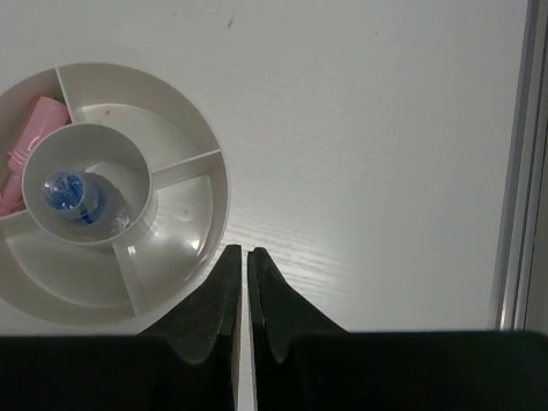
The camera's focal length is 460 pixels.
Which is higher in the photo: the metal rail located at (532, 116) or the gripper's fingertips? The metal rail located at (532, 116)
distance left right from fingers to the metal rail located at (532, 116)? 273 mm right
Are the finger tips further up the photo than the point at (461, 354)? Yes
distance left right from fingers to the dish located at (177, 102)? 41 mm left
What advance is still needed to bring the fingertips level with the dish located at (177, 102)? About 138 mm
